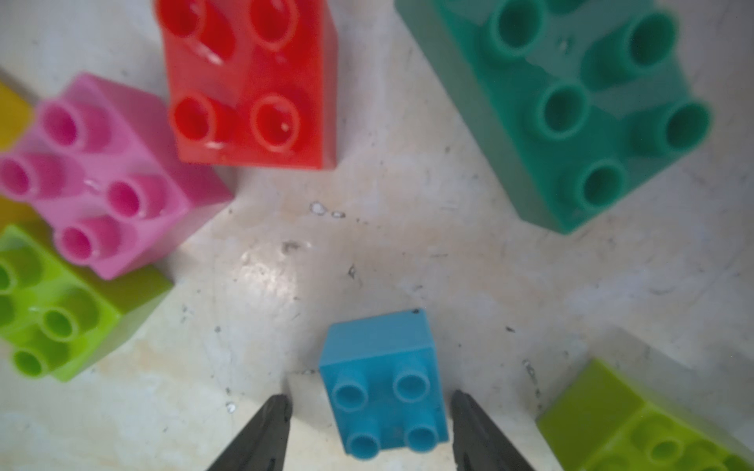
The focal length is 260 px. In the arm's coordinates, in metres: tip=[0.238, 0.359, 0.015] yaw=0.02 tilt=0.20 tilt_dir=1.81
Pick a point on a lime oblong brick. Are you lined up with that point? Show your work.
Lime oblong brick: pixel (69, 314)
Going straight down, the gripper lands at: (374, 401)
Error right in the picture ≈ -0.074 m
Error up in the picture ≈ 0.042 m
Picture right, in the arm's axes = (cos(yaw), sin(yaw)) = (cos(0.02), sin(0.02)) = (1.000, 0.020)
Picture up, in the arm's axes = (-sin(yaw), cos(yaw)) = (-0.020, 1.000)
Move = error right × picture right + error up × picture up = -0.074 × (1.000, 0.020) + 0.042 × (-0.020, 1.000) = (-0.075, 0.041) m
Target = tip + move = (0.238, 0.359) + (-0.075, 0.041) = (0.163, 0.400) m
Distance to move = √((-0.075)² + 0.041²) = 0.085 m
Lined up (within 0.02 m)? 0.085 ≥ 0.02, so no
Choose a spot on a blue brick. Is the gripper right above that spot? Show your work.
Blue brick: pixel (378, 360)
Going straight down, the gripper lands at: (374, 401)
Error right in the picture ≈ 0.002 m
Error up in the picture ≈ 0.029 m
Picture right, in the arm's axes = (cos(yaw), sin(yaw)) = (cos(0.02), sin(0.02)) = (1.000, 0.020)
Picture up, in the arm's axes = (-sin(yaw), cos(yaw)) = (-0.020, 1.000)
Move = error right × picture right + error up × picture up = 0.002 × (1.000, 0.020) + 0.029 × (-0.020, 1.000) = (0.001, 0.029) m
Target = tip + move = (0.238, 0.359) + (0.001, 0.029) = (0.239, 0.388) m
Distance to move = √(0.001² + 0.029²) = 0.029 m
Lined up (within 0.02 m)? 0.029 ≥ 0.02, so no
